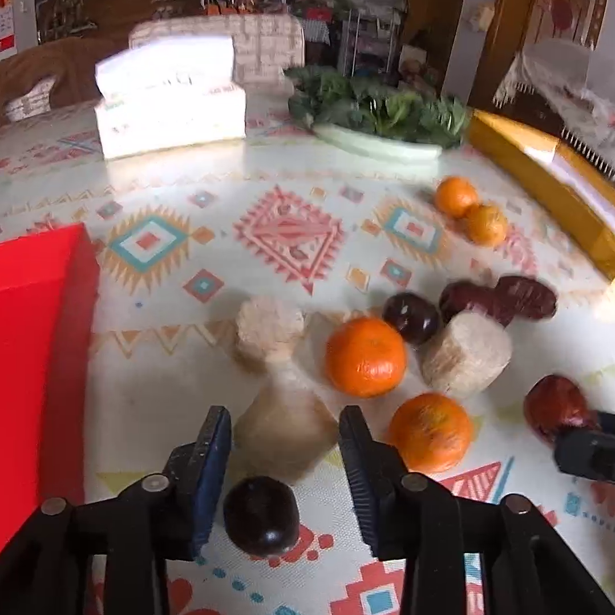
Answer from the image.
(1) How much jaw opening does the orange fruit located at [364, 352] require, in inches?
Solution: 1.3 inches
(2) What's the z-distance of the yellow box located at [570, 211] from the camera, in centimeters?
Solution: 26.5 centimeters
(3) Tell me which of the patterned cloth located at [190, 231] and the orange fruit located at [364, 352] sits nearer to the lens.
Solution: the orange fruit
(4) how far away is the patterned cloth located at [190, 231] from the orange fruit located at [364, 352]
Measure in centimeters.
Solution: 14.0 centimeters
